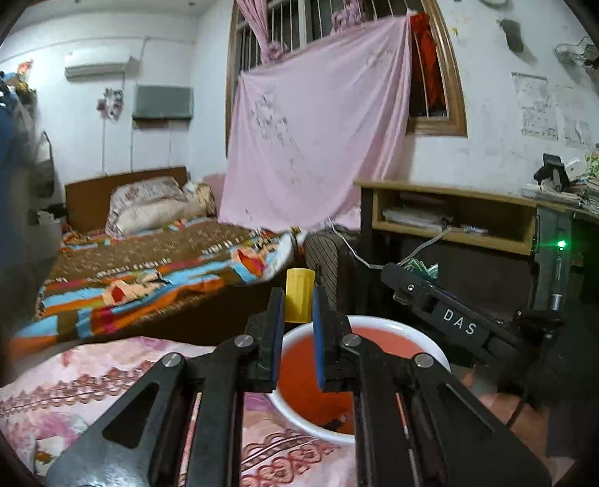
From the viewpoint of this photo, point x=160, y=128 is 2.07 metres away.
In camera coordinates, point x=294, y=105 has a depth of 1.29 metres.
Ranking point x=216, y=207 and point x=257, y=93 by depth, the farther comes out as point x=216, y=207.
Between point x=212, y=70 and point x=286, y=383, the greater distance from the camera belongs to point x=212, y=70.
A straight line from point x=216, y=207 to point x=173, y=122 would be 1.22 metres long.
From the lens, point x=173, y=122 is about 2.17 metres away.
